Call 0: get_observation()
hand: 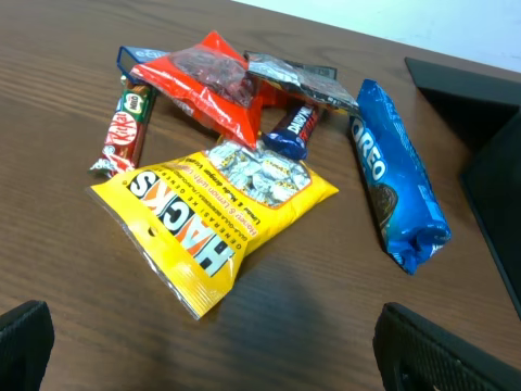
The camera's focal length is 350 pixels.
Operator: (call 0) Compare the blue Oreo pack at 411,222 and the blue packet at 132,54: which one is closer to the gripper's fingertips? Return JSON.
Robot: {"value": "blue Oreo pack"}
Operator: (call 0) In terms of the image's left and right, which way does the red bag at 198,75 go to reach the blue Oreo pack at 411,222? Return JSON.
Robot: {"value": "right"}
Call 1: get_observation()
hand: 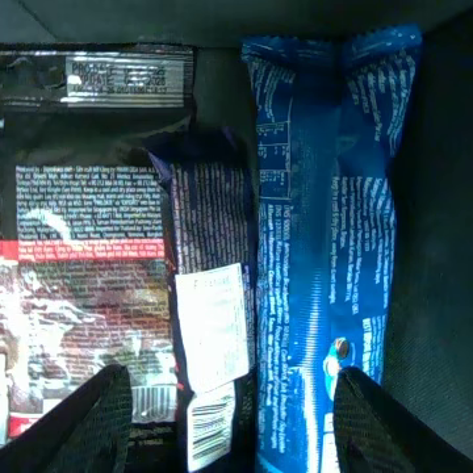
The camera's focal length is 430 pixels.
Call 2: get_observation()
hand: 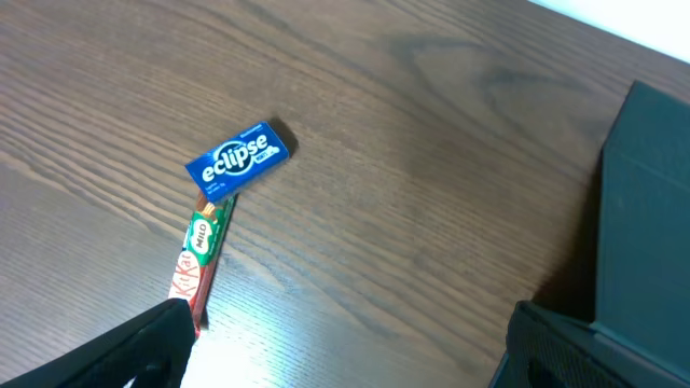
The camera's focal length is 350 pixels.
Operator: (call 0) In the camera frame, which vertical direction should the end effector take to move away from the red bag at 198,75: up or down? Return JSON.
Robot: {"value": "down"}
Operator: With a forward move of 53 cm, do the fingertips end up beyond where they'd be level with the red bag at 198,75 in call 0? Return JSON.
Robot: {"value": true}
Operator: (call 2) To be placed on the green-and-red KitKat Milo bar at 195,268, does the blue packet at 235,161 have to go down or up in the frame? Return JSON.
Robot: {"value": "down"}
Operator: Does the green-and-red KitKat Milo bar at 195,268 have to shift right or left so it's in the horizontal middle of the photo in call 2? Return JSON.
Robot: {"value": "right"}
